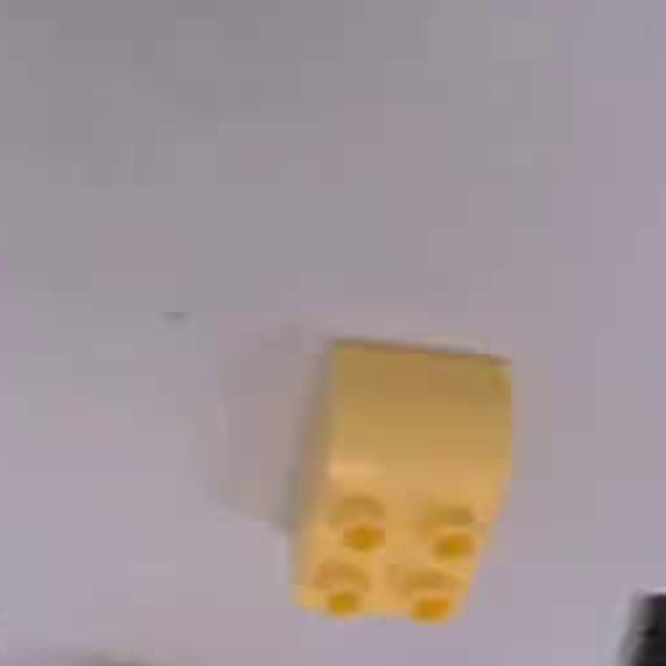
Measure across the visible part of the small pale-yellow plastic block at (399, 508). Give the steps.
Real size ≈ 4.9 cm
Endpoints: (386, 618), (420, 347)
Apparent size = √((420 − 386)² + (618 − 347)²) = 273 px
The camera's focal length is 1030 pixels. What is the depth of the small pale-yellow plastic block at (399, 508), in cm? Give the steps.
Distance = focal length × real size ÷ apparent size = 1030 × 4.9 ÷ 273 = 18.5 cm
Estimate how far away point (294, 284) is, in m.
0.17
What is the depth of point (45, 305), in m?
0.17
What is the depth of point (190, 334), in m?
0.17
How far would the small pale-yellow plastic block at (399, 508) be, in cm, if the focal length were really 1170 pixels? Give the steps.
Distance = focal length × real size ÷ apparent size = 1170 × 4.9 ÷ 273 = 21.0 cm
